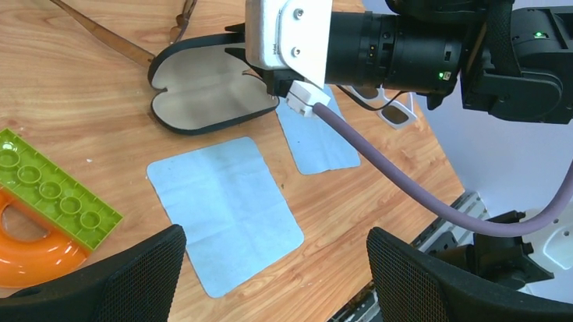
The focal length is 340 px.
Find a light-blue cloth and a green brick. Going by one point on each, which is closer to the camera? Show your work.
Light-blue cloth: pixel (213, 182), depth ≈ 34.2 cm
Green brick: pixel (4, 159), depth ≈ 22.1 cm
Compare the depths: 22.1 < 34.2
Answer: green brick
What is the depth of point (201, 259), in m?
0.30
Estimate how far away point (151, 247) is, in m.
0.11
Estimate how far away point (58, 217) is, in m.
0.23
